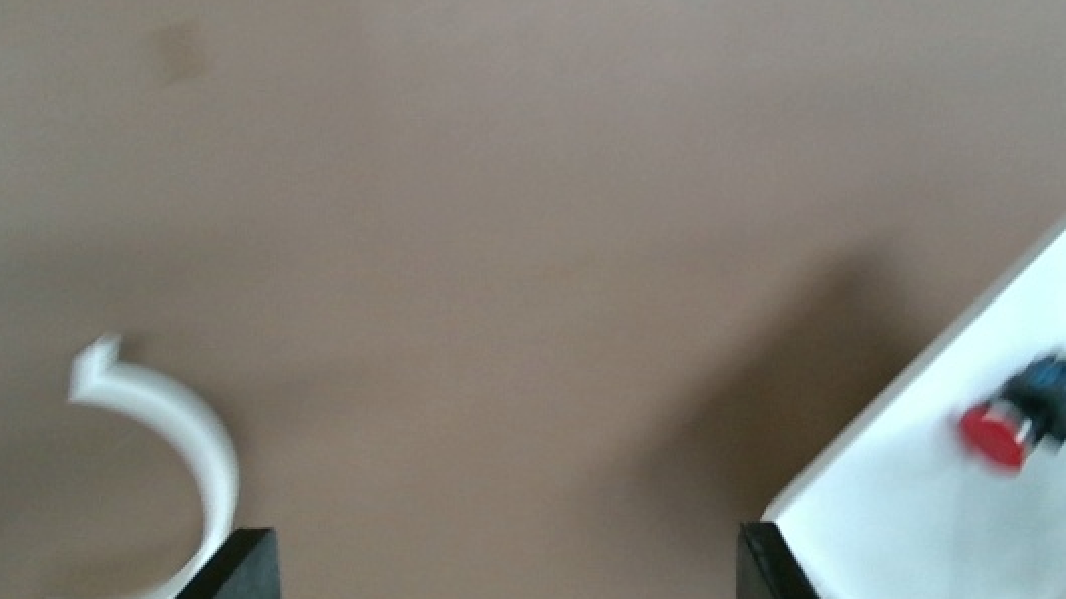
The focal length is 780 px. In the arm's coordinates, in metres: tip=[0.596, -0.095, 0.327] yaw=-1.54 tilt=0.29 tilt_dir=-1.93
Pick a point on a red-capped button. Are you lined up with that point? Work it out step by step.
Red-capped button: pixel (990, 431)
Where the gripper would land: (401, 250)
Offset right in the image ≈ 0.303 m
Offset up in the image ≈ -0.093 m
Image right, in the arm's axes = (cos(yaw), sin(yaw)) = (cos(-1.54), sin(-1.54)) = (0.031, -1.000)
Image up, in the arm's axes = (-sin(yaw), cos(yaw)) = (1.000, 0.031)
Move = offset right * image right + offset up * image up = 0.303 * (0.031, -1.000) + (-0.093) * (1.000, 0.031) = (-0.084, -0.306) m
New position = tip + move = (0.596, -0.095) + (-0.084, -0.306) = (0.512, -0.401) m
Length of the move = sqrt((-0.084)^2 + (-0.306)^2) = 0.317 m
Lined up (within 0.02 m)? 0.317 >= 0.02, so no
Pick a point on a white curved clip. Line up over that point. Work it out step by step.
White curved clip: pixel (133, 390)
Where the gripper would land: (401, 250)
Offset right in the image ≈ -0.154 m
Offset up in the image ≈ -0.068 m
Image right, in the arm's axes = (cos(yaw), sin(yaw)) = (cos(-1.54), sin(-1.54)) = (0.031, -1.000)
Image up, in the arm's axes = (-sin(yaw), cos(yaw)) = (1.000, 0.031)
Move = offset right * image right + offset up * image up = -0.154 * (0.031, -1.000) + (-0.068) * (1.000, 0.031) = (-0.073, 0.152) m
New position = tip + move = (0.596, -0.095) + (-0.073, 0.152) = (0.523, 0.057) m
Length of the move = sqrt((-0.073)^2 + 0.152^2) = 0.169 m
Lined up to begin with (within 0.02 m)? 0.169 >= 0.02, so no
